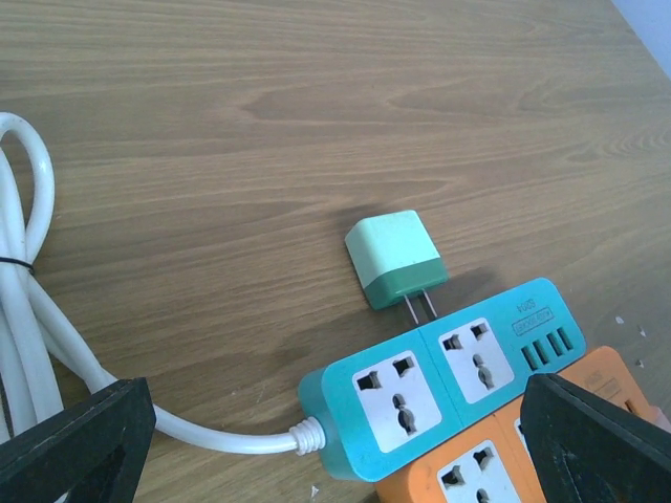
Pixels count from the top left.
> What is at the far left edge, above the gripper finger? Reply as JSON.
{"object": "bundled white cable"}
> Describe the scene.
A teal power strip with a white cord lies on a brown wood-grain surface, next to an orange one that is partly out of view. A small green plug with two metal prongs sits just above the teal strip. Two dark gripper fingers reach in from the lower corners.
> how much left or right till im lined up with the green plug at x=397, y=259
3.2 centimetres to the right.
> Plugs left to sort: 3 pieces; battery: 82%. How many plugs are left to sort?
3 pieces
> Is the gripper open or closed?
The gripper is open.
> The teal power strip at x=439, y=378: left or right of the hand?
Right.
